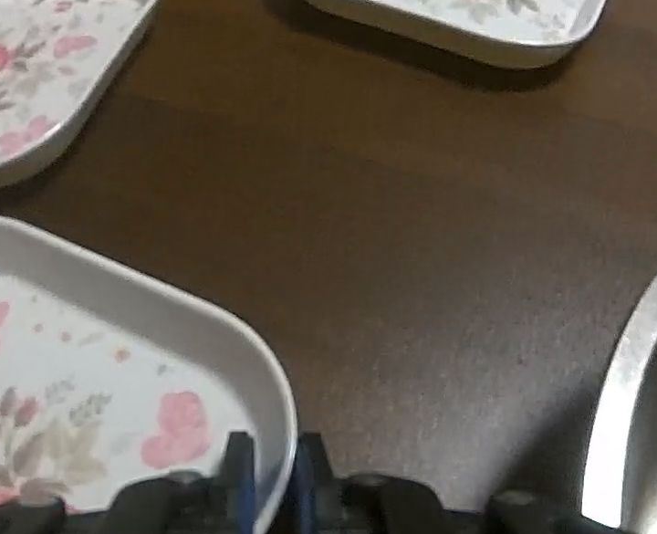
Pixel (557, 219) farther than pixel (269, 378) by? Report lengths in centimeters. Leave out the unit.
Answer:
6.3
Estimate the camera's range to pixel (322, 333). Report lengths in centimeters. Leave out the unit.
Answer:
19.4
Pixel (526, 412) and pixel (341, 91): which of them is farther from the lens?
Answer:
pixel (341, 91)
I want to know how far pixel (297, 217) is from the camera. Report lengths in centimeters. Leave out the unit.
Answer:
21.8
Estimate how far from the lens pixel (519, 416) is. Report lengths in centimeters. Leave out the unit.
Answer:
17.8
